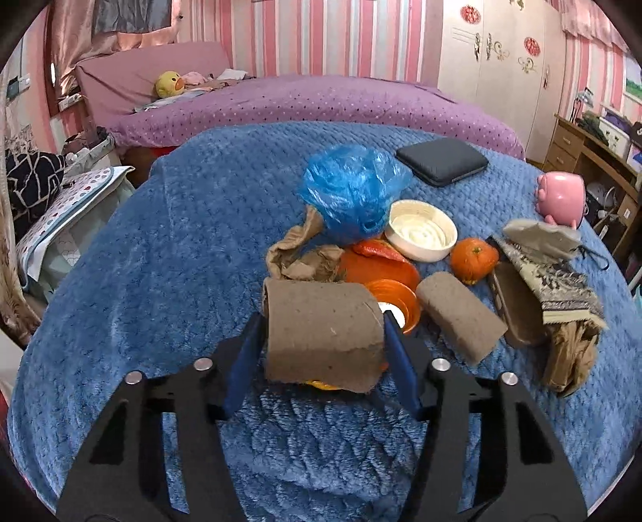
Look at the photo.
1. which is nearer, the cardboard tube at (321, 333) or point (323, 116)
cardboard tube at (321, 333)
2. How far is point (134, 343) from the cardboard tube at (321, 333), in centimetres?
11.6
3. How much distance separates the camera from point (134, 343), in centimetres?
11.2
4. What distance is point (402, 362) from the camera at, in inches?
3.2
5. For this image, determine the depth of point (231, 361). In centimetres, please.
7.7
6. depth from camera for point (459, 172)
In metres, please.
0.274
